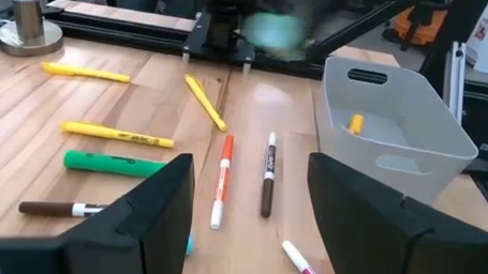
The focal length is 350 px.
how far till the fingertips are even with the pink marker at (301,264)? ~0.142 m
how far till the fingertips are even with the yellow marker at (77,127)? ~0.287 m
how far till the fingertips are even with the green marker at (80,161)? ~0.229 m
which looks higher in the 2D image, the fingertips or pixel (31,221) the fingertips
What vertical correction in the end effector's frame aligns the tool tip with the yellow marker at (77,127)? down 0.105 m
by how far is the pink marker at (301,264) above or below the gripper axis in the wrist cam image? down 0.173 m
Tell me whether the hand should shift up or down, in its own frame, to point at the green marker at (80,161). down
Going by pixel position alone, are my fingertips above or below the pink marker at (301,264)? above
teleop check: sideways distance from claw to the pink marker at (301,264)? right 0.058 m
